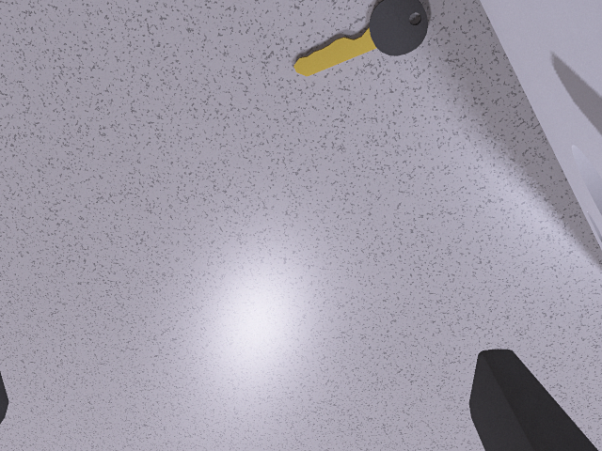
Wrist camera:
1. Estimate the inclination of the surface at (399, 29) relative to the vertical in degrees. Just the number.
90
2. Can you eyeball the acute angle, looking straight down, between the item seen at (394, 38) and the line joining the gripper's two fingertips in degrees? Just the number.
33
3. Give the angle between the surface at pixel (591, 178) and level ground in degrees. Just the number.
2
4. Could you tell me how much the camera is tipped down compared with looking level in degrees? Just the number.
57
